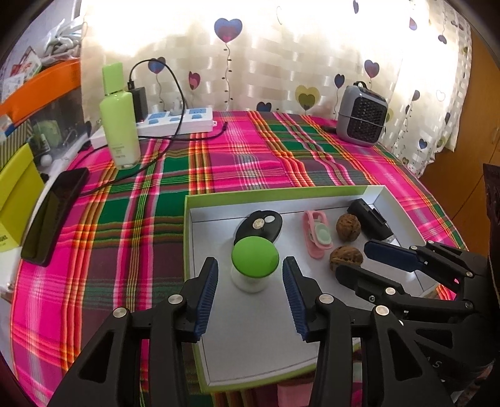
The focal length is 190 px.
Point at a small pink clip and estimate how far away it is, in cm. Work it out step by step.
Position in the image: (316, 249)
Edges: (313, 210), (321, 258)
Apparent span = √((321 − 313)² + (258 − 210)²) = 49 px
True span ≈ 4.6 cm
Distance from the camera = focal length × true span / apparent span = 190 × 4.6 / 49 = 17.8 cm
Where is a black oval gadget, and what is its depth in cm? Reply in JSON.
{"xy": [264, 224], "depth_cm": 16.2}
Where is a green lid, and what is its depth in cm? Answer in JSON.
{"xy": [254, 256], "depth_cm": 12.9}
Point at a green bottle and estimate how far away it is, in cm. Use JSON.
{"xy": [117, 105], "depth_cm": 16.7}
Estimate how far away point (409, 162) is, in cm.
66.0
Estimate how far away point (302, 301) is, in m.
0.076
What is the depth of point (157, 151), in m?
0.268
